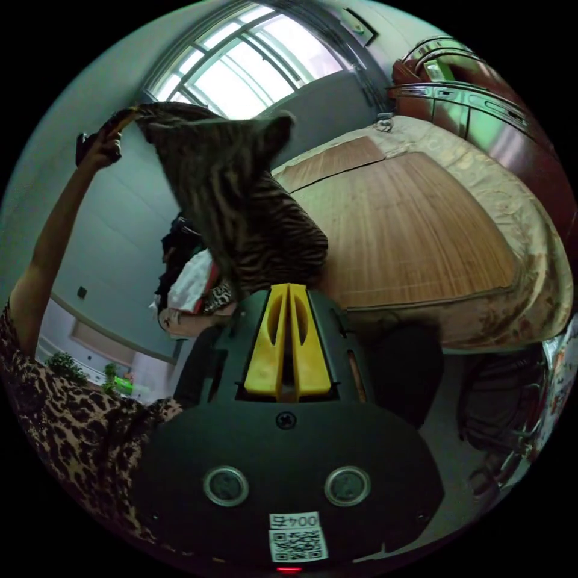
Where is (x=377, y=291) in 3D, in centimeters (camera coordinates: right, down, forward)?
(16.6, -0.6, 30.0)

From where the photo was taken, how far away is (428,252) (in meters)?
0.264

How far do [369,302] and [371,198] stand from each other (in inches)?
13.95

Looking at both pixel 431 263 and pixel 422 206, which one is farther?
pixel 422 206

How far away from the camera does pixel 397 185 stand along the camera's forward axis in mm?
406

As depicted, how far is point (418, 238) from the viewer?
29.1cm

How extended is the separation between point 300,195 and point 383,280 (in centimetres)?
60.0

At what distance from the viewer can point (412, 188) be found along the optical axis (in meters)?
0.366

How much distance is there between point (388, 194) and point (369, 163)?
30.7 cm

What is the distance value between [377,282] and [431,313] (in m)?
0.118

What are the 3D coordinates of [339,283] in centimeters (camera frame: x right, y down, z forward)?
(10.7, -2.4, 36.1)

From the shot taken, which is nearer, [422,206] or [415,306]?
[415,306]

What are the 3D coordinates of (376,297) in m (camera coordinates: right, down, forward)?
(0.163, 0.005, 0.298)

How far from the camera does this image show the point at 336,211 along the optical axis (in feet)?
1.636

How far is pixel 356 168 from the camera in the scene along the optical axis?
0.586 meters

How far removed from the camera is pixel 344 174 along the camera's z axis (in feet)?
1.973

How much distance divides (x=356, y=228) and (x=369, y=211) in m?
0.076

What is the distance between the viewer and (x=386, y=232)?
1.147ft

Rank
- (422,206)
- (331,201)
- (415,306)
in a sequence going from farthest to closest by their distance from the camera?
1. (331,201)
2. (422,206)
3. (415,306)

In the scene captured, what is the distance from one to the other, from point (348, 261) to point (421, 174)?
0.430 metres

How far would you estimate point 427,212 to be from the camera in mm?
303

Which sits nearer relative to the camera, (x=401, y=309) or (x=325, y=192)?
(x=401, y=309)

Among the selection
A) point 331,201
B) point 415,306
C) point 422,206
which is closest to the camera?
point 415,306
